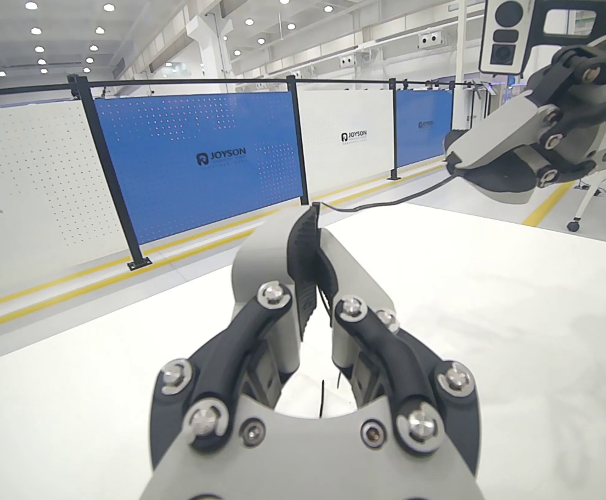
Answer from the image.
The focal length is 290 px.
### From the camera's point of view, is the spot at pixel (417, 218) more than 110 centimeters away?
no

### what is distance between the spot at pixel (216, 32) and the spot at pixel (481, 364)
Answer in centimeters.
The straight-line distance between the spot at pixel (216, 32) and the spot at pixel (481, 364) is 652.3 centimeters.

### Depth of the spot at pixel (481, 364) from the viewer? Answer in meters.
The depth of the spot at pixel (481, 364) is 0.281 meters.

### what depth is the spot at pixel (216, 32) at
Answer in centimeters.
The spot at pixel (216, 32) is at a depth of 501.4 centimeters.

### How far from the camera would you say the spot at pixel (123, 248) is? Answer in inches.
The spot at pixel (123, 248) sits 75.8 inches from the camera.

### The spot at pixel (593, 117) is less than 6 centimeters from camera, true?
no

